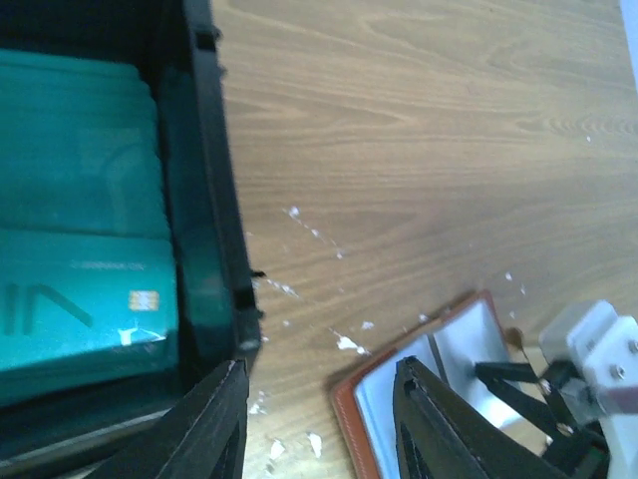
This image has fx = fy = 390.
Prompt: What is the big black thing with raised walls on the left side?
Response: It is a black bin with teal inside it.

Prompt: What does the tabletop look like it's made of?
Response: Wood, or a wood-look surface

Prompt: Which lies at the greater depth: the black bin near [214, 200] or the spot near [448, 359]?
Response: The spot near [448, 359]

Prompt: Say the depth of the point at [365, 112]. In centimetres, please.
Response: 26.9 centimetres

Prompt: What's the spatial distance between the point at [432, 93] and the point at [391, 41] in centimetres?
Response: 5.1 centimetres

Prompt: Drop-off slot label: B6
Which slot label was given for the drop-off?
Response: The drop-off slot label is B6.

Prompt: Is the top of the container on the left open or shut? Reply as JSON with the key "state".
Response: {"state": "open"}

